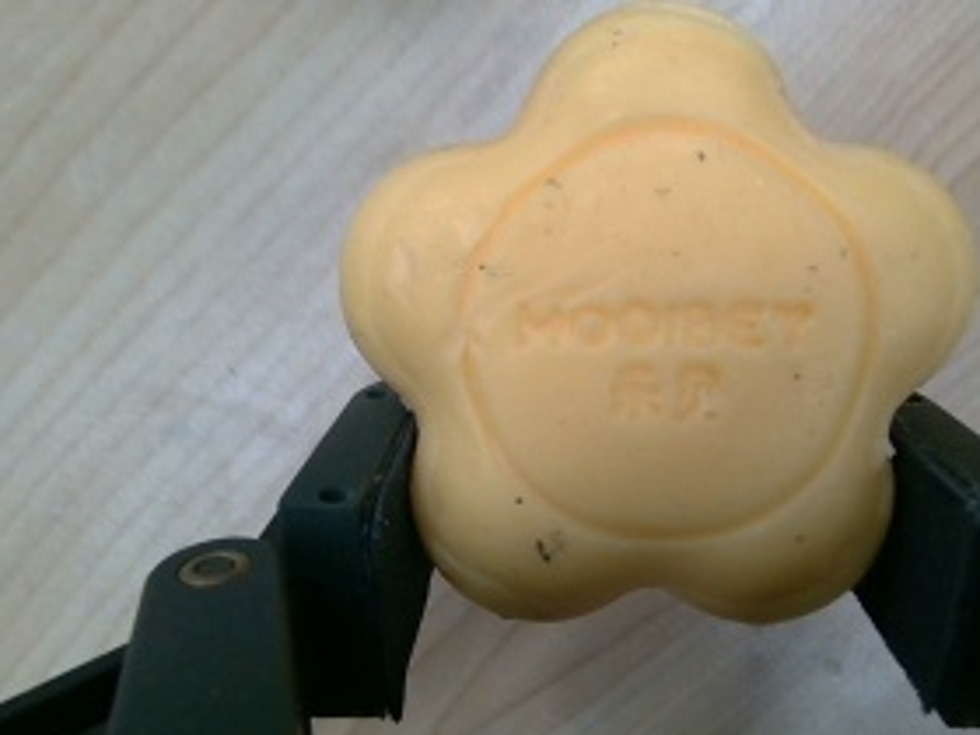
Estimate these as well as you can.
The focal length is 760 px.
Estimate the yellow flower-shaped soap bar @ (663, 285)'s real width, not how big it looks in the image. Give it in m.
Roughly 0.057 m.
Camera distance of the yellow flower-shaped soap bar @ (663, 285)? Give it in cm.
Roughly 6.2 cm.
